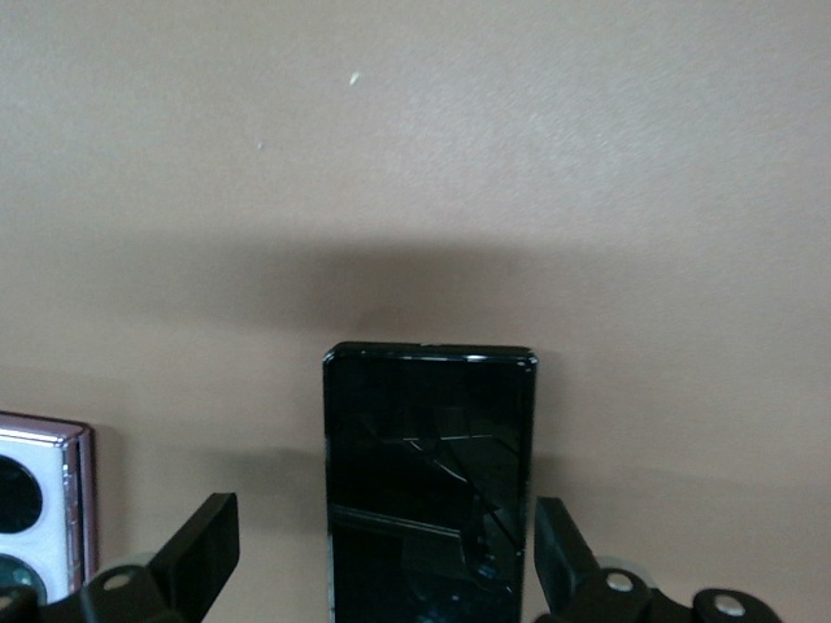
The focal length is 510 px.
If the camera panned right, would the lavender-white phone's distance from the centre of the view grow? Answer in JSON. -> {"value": "yes"}
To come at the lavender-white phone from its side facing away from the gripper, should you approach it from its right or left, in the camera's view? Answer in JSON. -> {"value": "left"}
